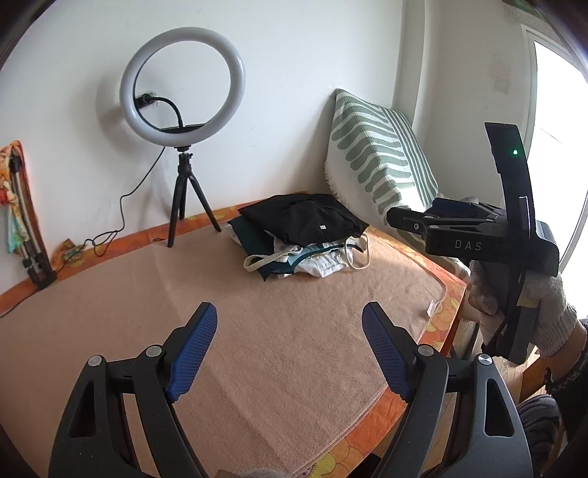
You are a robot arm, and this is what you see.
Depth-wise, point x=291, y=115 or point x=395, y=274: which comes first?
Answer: point x=395, y=274
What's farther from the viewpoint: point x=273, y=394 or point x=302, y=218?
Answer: point x=302, y=218
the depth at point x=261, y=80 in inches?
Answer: 20.3
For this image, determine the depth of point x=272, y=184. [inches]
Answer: 29.8
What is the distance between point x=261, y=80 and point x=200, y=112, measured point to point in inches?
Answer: 7.9
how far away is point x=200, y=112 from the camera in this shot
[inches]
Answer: 18.3
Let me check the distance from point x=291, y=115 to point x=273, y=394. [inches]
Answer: 28.8
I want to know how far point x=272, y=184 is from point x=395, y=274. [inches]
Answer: 19.5
